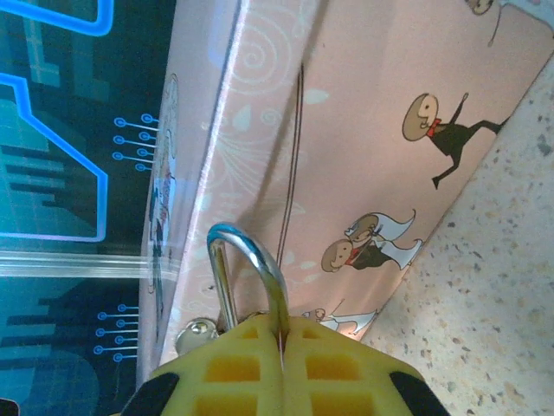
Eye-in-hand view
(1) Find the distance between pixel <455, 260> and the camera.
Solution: 11.2 cm.
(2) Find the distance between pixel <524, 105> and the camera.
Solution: 9.7 cm.
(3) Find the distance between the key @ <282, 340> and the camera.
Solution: 7.8 cm.
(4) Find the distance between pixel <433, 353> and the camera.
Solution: 11.6 cm.
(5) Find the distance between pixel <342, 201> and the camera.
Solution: 9.6 cm.
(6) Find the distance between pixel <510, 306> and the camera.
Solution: 9.5 cm.
